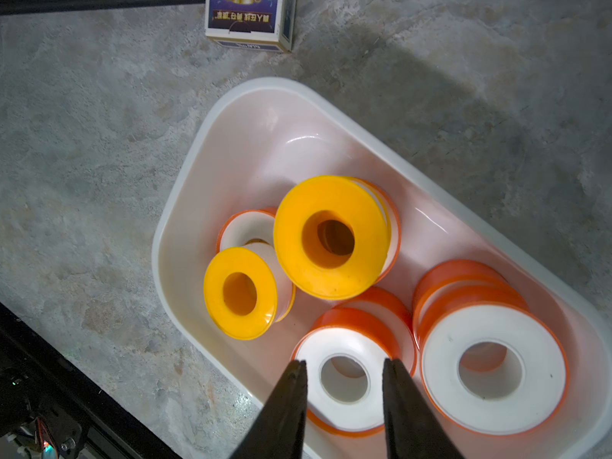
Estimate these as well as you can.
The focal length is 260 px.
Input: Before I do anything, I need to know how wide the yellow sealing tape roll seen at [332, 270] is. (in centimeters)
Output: Roughly 6.2 centimeters
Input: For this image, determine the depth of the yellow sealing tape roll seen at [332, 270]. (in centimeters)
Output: Roughly 13.4 centimeters
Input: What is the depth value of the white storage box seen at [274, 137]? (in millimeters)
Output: Roughly 190 millimeters
